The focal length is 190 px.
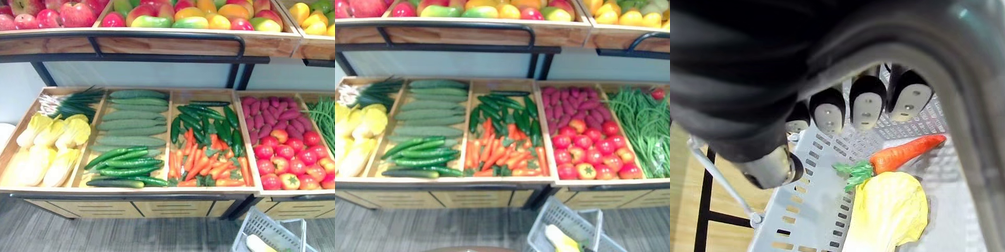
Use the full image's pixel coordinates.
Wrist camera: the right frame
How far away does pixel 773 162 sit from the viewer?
0.249 feet

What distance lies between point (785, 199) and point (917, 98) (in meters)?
0.203

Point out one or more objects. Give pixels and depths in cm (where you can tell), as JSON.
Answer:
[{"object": "cabbage", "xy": [885, 221]}, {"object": "basket", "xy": [803, 228], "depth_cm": 24.1}, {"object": "carrot", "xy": [907, 153], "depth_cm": 30.8}]

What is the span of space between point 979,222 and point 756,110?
8.1cm

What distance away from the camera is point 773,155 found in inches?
2.87

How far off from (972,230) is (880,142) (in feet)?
0.595

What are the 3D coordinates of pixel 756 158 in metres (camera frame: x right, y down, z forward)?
(-0.030, 0.012, 0.069)

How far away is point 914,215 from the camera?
0.257m

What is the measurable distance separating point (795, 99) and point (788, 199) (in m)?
0.205

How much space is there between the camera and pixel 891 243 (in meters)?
0.245

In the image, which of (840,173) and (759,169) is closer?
(759,169)

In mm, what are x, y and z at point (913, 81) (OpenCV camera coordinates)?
(31, -18, 79)

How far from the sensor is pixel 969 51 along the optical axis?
0.046 metres

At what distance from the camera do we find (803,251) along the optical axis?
24.0 centimetres

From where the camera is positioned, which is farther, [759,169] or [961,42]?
[759,169]

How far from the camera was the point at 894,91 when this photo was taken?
0.091 m

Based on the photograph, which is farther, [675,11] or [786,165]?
[786,165]

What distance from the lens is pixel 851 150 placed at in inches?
12.70
